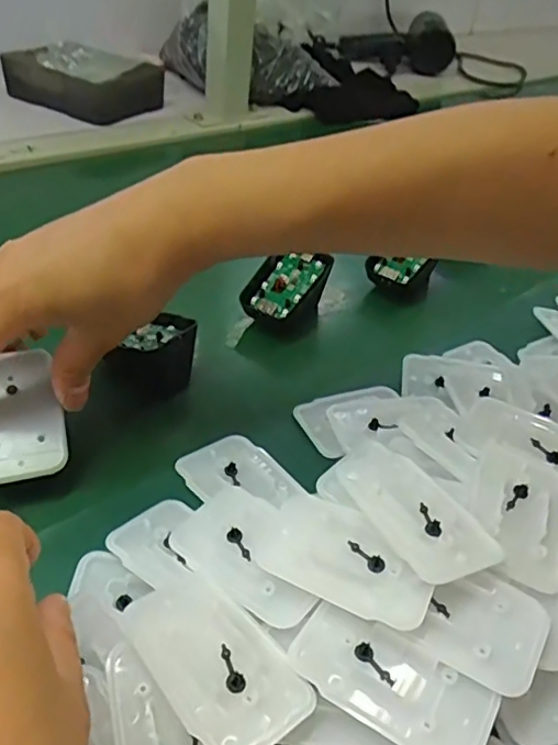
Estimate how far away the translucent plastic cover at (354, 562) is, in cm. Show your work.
Edges: (274, 521), (431, 599)
Physical span ~ 7.0 cm
Span in pixels = sqrt((431 - 274)**2 + (599 - 521)**2) = 175 px
Focal length ~ 620 px
Depth = focal length * physical span / span in pixels = 620 * 7.0 / 175 = 24.8 cm
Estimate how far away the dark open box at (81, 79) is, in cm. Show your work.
Edges: (0, 59), (164, 103)
Physical span ~ 19.6 cm
Span in pixels = sqrt((164 - 0)**2 + (103 - 59)**2) = 170 px
Depth = focal length * physical span / span in pixels = 620 * 19.6 / 170 = 71.5 cm
